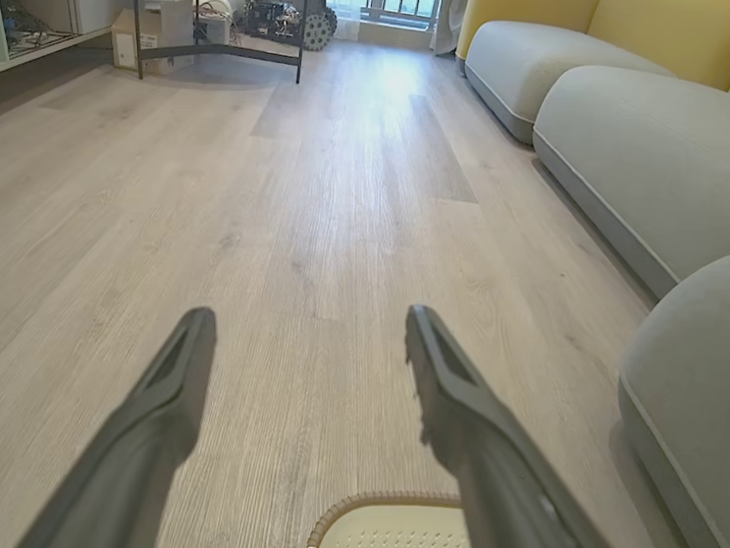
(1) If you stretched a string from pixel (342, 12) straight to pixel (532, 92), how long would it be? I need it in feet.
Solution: Roughly 7.3 feet.
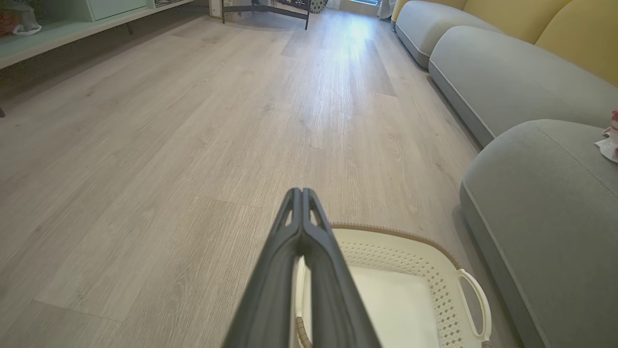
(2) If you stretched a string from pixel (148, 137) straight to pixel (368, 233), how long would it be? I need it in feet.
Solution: Roughly 2.5 feet.
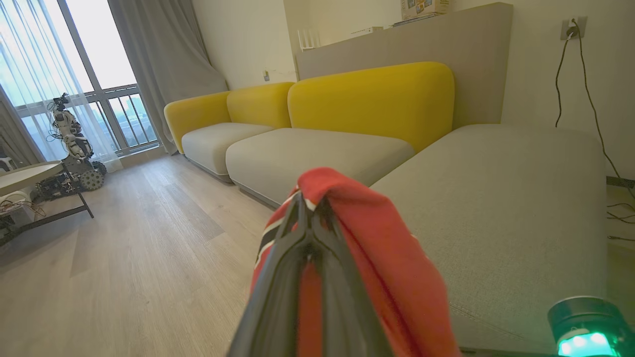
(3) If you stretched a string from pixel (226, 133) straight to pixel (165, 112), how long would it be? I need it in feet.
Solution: Roughly 3.8 feet.
